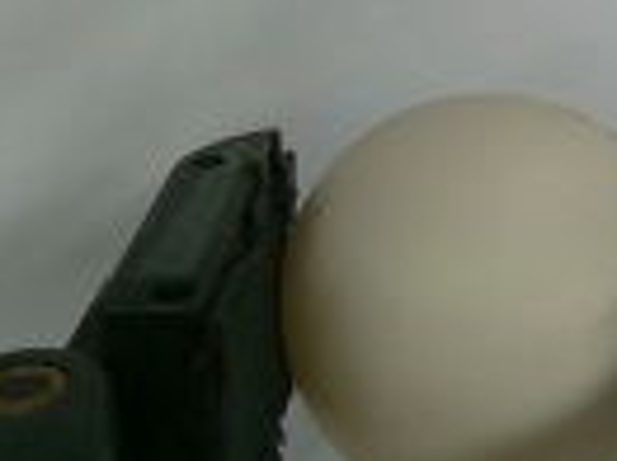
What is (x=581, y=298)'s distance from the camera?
76 mm

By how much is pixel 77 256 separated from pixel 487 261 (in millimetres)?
95

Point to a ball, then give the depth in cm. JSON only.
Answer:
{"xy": [492, 303], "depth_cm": 7.5}

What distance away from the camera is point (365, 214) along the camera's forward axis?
80mm

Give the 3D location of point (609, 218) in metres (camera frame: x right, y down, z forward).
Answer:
(0.024, -0.001, 0.078)

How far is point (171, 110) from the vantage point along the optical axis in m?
0.161

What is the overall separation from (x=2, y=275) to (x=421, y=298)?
0.321 ft

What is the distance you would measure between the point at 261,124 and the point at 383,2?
0.028 metres

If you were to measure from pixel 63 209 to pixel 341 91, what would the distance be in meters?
0.046

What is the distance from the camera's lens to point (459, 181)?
0.078 metres

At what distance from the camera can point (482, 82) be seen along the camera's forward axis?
0.522ft

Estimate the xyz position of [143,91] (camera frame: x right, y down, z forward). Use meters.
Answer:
(-0.025, -0.022, 0.161)

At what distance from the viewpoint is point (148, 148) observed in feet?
0.525

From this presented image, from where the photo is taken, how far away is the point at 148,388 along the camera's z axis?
0.068 meters

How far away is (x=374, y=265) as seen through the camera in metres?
0.078
